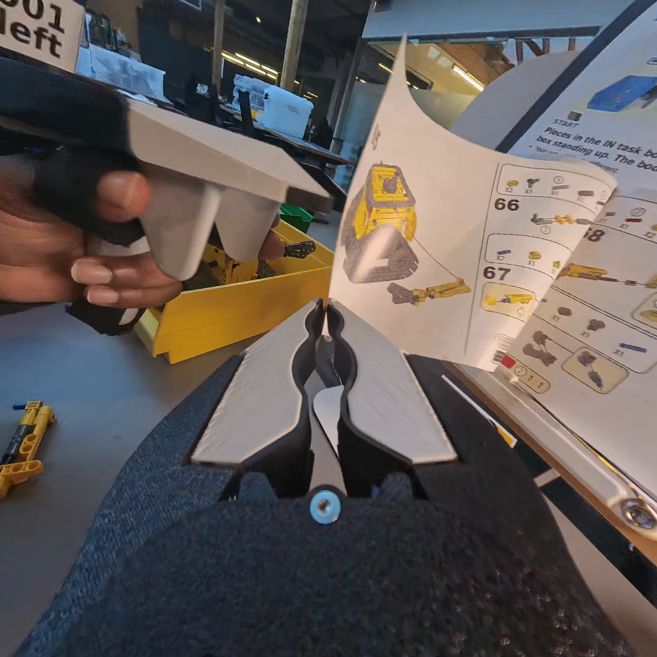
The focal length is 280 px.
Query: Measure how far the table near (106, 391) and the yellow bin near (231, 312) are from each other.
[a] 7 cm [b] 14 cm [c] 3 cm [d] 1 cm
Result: [b]
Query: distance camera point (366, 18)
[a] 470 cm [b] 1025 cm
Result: [a]
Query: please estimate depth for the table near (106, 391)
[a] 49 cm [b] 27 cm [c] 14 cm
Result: [b]
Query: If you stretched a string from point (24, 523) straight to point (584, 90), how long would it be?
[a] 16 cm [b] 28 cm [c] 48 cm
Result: [c]
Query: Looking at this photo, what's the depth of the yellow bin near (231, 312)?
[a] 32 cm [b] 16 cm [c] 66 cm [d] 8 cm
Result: [a]
